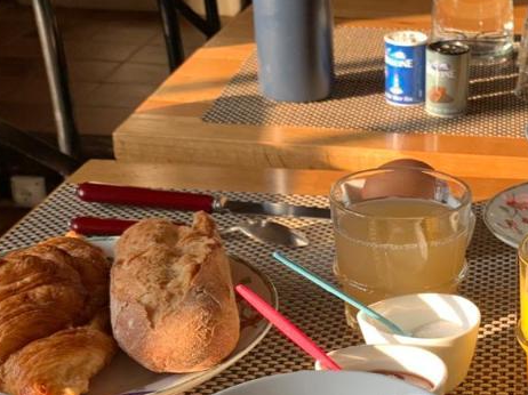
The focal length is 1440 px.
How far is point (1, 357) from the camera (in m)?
0.71
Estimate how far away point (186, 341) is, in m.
0.72
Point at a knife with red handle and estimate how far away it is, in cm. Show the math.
Position in the image: (186, 201)
Edges: (77, 190), (326, 212)
Size in pixels = √((326 - 77)² + (212 - 190)²) = 250 px
Real size ≈ 15.8 cm
Depth = focal length × real size / size in pixels = 1440 × 15.8 / 250 = 91.0 cm
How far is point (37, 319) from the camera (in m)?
0.72
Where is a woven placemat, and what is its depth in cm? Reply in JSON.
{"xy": [500, 99], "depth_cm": 114.4}
